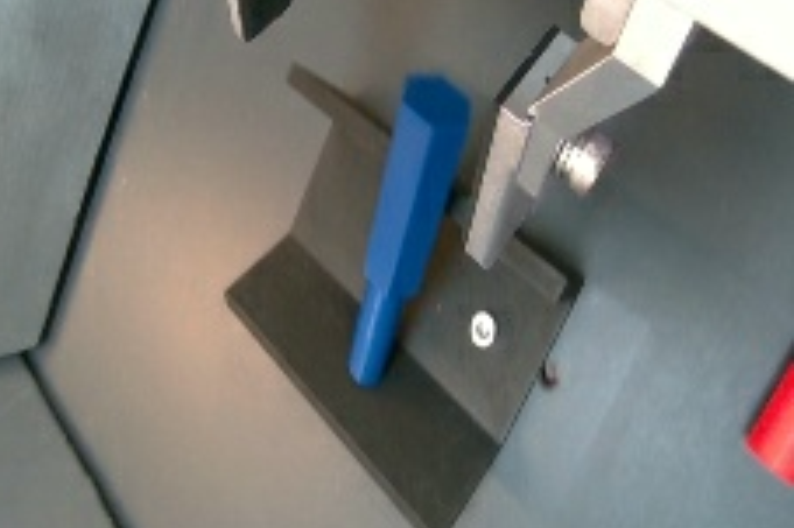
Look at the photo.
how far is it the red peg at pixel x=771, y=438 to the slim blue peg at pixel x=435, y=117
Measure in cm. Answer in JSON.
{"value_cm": 12.5}

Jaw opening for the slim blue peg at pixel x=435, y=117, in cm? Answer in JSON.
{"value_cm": 1.9}

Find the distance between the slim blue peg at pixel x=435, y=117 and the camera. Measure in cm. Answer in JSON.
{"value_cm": 15.2}

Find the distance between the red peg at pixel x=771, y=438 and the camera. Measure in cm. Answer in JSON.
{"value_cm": 16.1}

